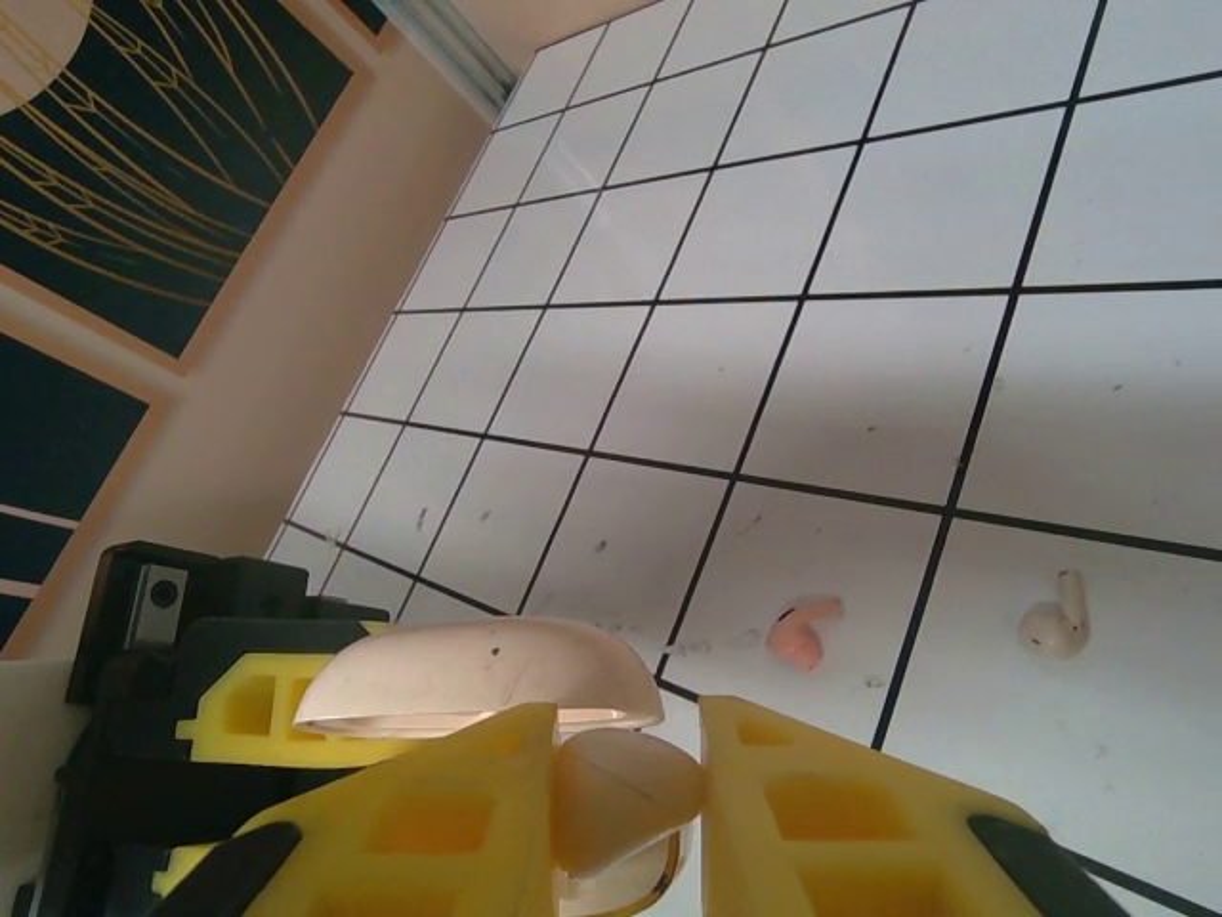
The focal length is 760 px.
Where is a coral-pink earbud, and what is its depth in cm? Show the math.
Position in the image: (795, 640)
Edges: (787, 661), (818, 600)
Size in the image = sqrt((818 - 787)^2 + (661 - 600)^2) = 68 px
Actual size: about 2.8 cm
Distance from the camera = focal length * actual size / size in the image = 760 * 2.8 / 68 = 31.3 cm
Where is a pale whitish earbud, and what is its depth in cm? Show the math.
Position in the image: (1054, 631)
Edges: (1035, 652), (1084, 596)
Size in the image = sqrt((1084 - 1035)^2 + (652 - 596)^2) = 74 px
Actual size: about 2.4 cm
Distance from the camera = focal length * actual size / size in the image = 760 * 2.4 / 74 = 24.6 cm
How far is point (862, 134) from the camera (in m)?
0.40
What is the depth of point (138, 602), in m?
0.16
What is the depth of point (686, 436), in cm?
38.5
